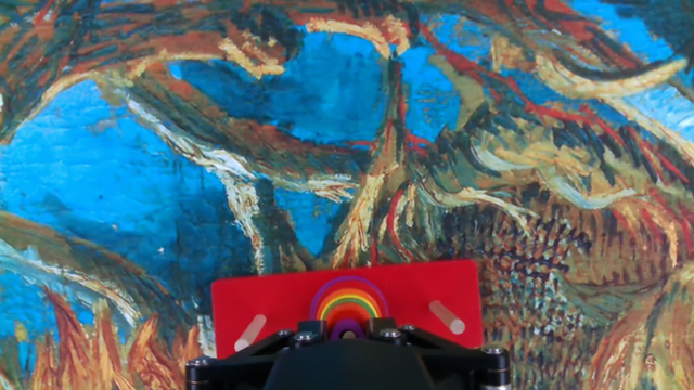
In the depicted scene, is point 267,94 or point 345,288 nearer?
point 345,288

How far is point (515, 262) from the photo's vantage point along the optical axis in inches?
13.53

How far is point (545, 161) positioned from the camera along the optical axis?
0.34m

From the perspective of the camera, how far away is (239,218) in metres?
0.34

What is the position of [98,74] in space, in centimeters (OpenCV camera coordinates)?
(-17.2, -8.7, 33.3)

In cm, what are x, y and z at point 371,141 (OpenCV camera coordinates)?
(1.4, -4.2, 34.0)

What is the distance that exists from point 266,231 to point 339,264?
2.21 inches

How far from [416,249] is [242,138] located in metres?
0.14

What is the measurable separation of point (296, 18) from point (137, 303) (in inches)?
8.79

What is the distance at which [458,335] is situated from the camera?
333 mm

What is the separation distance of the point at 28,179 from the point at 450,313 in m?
0.29

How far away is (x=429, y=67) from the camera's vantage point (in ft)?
1.11

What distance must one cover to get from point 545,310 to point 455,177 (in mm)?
113

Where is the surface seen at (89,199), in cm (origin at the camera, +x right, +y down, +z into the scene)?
(-17.8, -0.1, 33.4)

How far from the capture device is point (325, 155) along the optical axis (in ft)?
1.11

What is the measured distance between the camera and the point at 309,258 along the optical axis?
340mm

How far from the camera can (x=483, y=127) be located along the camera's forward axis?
342mm

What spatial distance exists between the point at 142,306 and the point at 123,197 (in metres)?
0.07

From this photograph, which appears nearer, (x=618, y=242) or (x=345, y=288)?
(x=345, y=288)

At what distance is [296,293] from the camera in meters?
0.33
